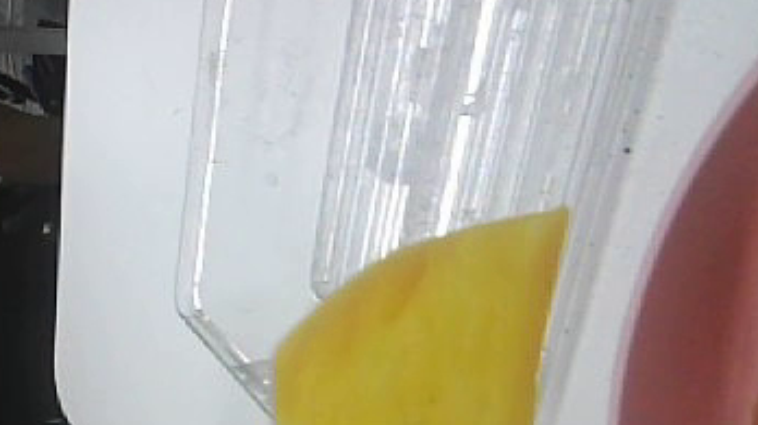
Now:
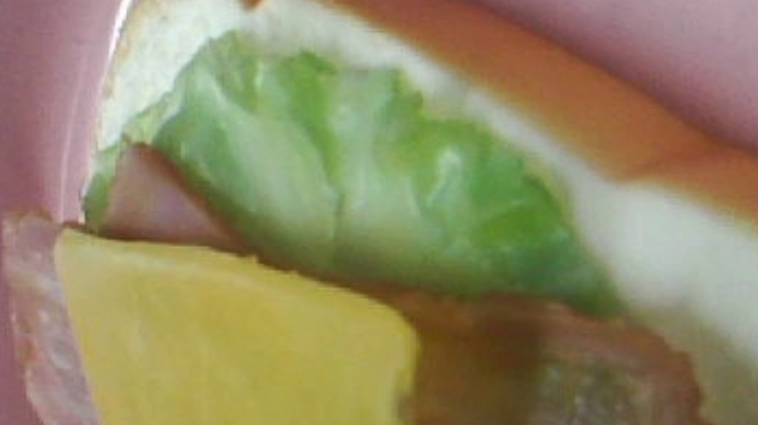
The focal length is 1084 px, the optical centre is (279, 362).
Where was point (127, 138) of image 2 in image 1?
out of view
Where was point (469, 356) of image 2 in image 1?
out of view
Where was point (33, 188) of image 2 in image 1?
[754, 253]
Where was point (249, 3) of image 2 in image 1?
out of view
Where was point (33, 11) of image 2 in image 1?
out of view
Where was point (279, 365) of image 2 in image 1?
out of view
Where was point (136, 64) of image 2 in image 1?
out of view
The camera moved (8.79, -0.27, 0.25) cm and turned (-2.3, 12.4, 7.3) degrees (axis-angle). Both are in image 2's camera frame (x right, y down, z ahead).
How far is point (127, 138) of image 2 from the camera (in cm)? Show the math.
In image 1: out of view, so can't triangulate
Estimated depth ≈ 17.0 cm
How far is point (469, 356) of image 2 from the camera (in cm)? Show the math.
In image 1: out of view, so can't triangulate
Estimated depth ≈ 11.7 cm
